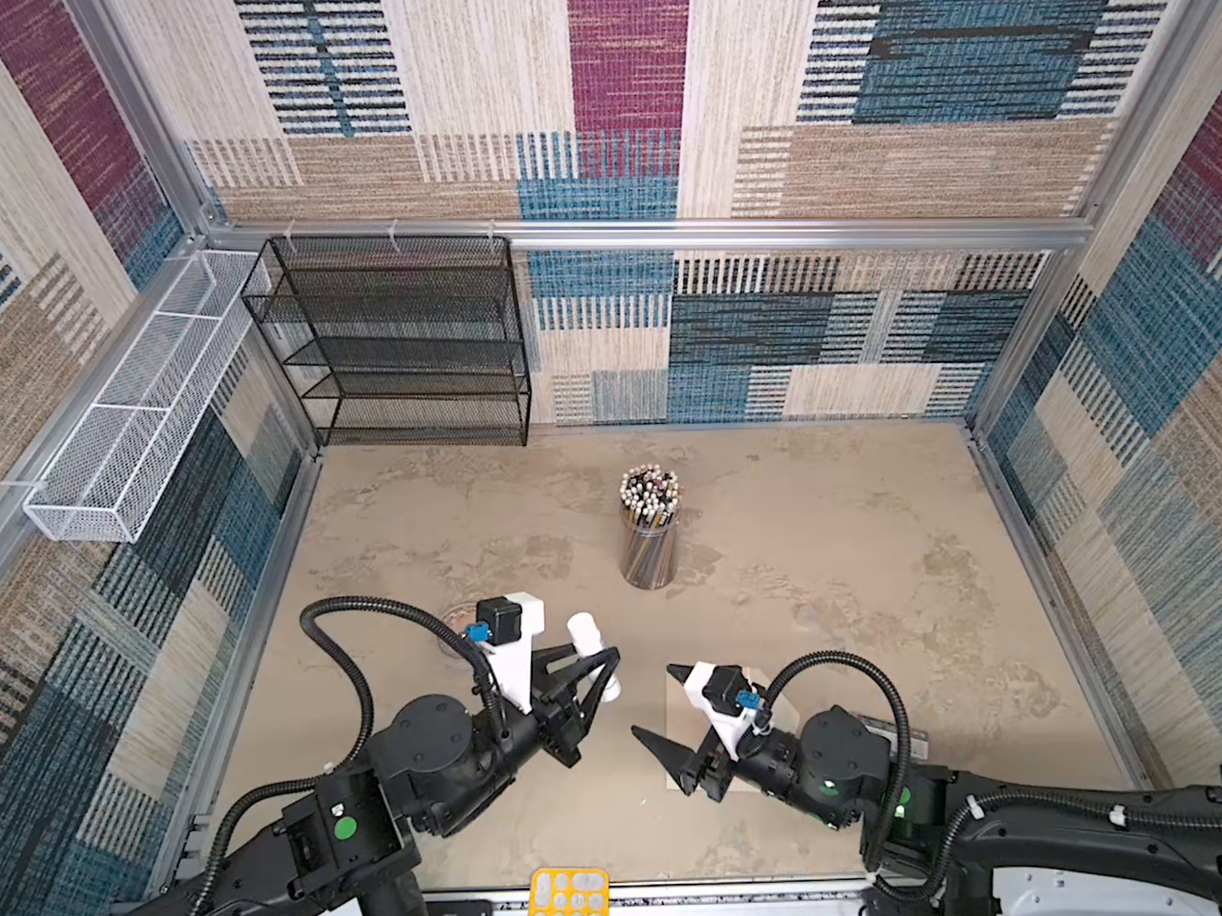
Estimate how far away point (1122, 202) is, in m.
0.908
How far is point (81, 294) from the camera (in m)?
0.752
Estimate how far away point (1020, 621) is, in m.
0.987
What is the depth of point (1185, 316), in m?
0.807
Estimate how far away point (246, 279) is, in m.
0.877
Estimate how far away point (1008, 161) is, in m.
0.906
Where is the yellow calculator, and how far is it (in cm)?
(568, 909), 75.6 cm
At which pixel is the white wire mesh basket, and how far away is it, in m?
(101, 484), 0.713 m
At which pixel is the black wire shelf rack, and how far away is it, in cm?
(376, 341), 111.1 cm
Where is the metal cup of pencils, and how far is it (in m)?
(648, 494), 0.890 m
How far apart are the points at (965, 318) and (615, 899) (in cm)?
96.6
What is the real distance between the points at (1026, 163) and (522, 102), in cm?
65.3
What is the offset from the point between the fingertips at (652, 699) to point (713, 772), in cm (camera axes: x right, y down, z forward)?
5.0, 3.9, -8.7
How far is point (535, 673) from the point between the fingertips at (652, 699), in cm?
15.8
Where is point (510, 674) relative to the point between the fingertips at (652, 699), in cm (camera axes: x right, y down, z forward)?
-12.1, -6.2, -14.4
